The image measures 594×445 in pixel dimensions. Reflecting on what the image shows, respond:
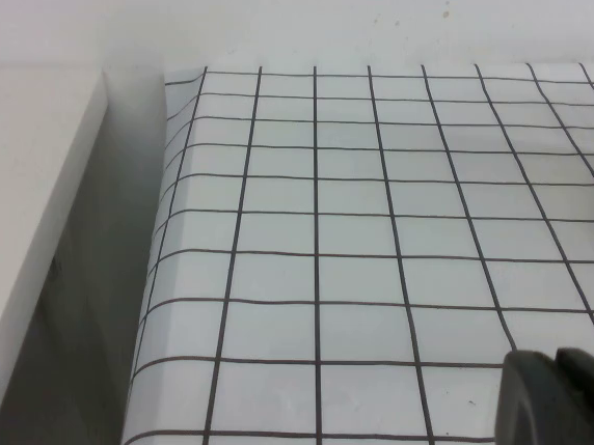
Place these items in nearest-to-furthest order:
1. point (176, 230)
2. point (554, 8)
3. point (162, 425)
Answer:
1. point (162, 425)
2. point (176, 230)
3. point (554, 8)

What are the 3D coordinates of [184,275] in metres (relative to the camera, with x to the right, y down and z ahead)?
(-0.061, 0.029, 0.342)

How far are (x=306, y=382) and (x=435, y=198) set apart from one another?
0.553 ft

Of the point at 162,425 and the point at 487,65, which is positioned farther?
the point at 487,65

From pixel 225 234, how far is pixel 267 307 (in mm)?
65

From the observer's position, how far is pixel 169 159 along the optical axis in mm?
461

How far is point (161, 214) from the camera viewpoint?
40.6 centimetres

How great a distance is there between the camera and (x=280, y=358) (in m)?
0.30

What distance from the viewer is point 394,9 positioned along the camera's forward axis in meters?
0.53

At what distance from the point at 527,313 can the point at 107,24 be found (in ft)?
1.32

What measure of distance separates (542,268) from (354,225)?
10.9cm

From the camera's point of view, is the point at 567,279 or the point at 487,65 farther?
the point at 487,65

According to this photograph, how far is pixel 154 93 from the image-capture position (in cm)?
56.7

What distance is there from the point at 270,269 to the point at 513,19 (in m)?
0.34

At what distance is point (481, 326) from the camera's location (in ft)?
1.04

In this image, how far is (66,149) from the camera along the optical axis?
0.45 meters

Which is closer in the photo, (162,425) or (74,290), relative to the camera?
(162,425)

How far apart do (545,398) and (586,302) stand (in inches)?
10.65

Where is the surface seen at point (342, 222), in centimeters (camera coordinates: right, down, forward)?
(2.8, 0.0, 38.1)

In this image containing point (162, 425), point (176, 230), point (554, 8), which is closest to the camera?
point (162, 425)

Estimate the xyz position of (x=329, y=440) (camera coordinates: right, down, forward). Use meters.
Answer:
(0.014, 0.093, 0.265)

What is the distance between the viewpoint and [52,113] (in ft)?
1.60

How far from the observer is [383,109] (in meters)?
0.50
